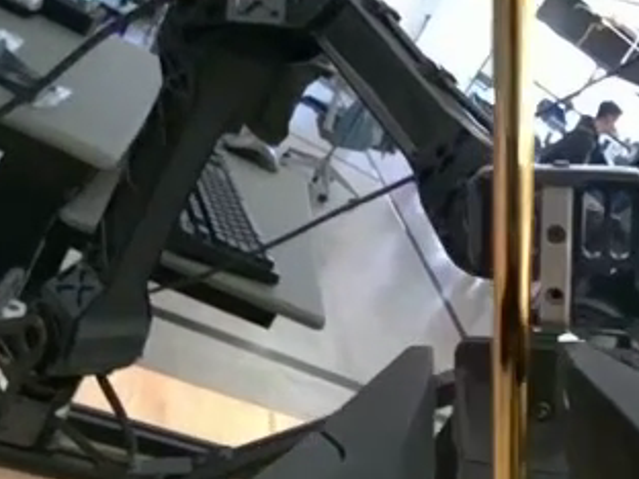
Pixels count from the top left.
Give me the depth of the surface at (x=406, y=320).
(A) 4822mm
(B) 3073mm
(B) 3073mm

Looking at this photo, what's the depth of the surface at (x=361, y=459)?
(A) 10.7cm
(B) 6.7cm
(B) 6.7cm

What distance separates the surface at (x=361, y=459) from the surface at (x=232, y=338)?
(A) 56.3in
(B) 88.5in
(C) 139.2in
(B) 88.5in

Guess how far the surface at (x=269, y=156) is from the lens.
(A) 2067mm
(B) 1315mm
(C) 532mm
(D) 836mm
(B) 1315mm

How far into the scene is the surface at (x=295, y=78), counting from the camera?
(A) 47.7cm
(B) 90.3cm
(A) 47.7cm

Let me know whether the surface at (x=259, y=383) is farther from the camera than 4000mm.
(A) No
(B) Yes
(A) No

